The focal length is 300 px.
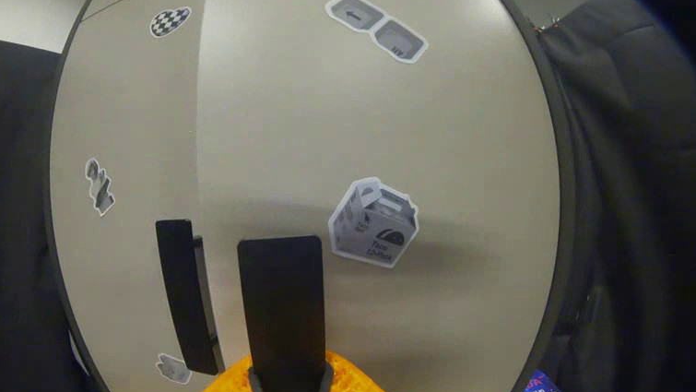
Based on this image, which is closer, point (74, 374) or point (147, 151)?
point (147, 151)

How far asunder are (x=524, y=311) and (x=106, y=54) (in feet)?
1.555

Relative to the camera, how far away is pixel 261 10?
0.174 metres

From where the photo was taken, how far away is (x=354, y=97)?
18.0 cm

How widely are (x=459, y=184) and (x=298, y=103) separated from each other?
0.117 meters

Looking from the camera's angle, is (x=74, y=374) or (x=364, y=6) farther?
(x=74, y=374)

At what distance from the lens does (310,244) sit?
0.425 feet

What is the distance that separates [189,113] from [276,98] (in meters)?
0.081

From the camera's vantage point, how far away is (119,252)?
20.1cm

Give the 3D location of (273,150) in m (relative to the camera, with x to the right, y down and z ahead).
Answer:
(-0.044, -0.031, 0.172)

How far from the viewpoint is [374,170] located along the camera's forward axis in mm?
179

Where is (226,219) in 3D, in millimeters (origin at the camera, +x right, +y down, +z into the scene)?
(-72, 15, 165)

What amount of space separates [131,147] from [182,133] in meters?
0.056

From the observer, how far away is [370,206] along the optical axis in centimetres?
17.8

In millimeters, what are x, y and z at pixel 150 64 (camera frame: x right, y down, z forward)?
(-171, -146, 204)

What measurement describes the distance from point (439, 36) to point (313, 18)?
92 mm

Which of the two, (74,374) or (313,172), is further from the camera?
(74,374)

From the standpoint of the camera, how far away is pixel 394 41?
0.600ft

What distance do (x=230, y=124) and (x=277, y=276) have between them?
11.1 centimetres

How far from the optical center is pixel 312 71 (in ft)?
0.586

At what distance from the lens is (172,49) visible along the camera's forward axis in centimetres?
20.4
